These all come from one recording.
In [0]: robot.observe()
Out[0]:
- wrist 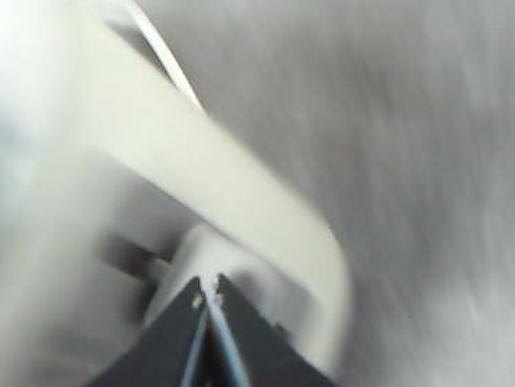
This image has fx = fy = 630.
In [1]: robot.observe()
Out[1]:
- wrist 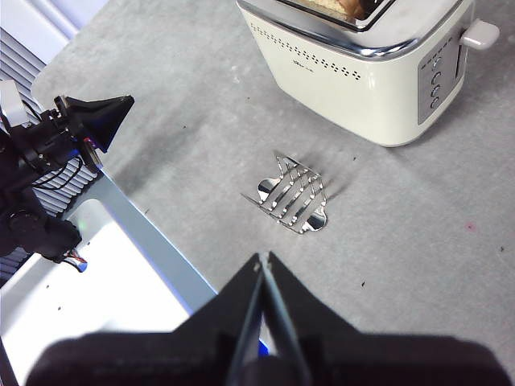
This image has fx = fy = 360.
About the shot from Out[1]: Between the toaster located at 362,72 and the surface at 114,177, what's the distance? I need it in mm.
458
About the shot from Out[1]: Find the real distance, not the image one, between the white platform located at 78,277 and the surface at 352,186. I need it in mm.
434
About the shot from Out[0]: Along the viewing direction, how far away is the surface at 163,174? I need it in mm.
148
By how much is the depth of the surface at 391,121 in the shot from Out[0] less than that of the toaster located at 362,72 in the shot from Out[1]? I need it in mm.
58
